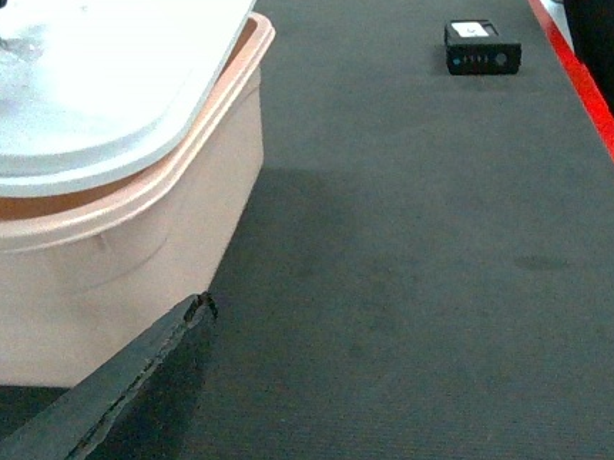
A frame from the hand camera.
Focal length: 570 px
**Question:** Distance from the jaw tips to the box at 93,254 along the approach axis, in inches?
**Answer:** I'd say 5.1 inches.

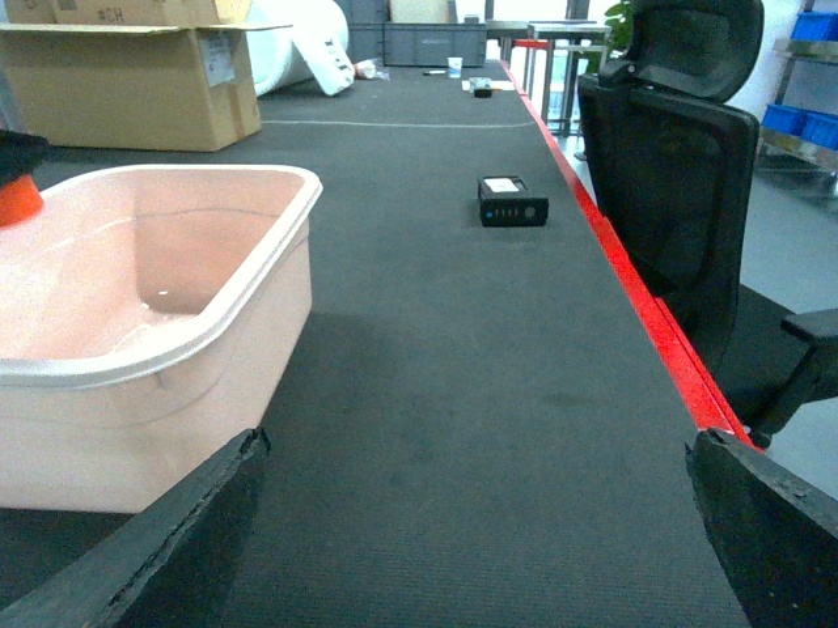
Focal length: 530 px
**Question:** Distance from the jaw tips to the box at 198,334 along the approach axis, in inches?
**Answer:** I'd say 5.6 inches.

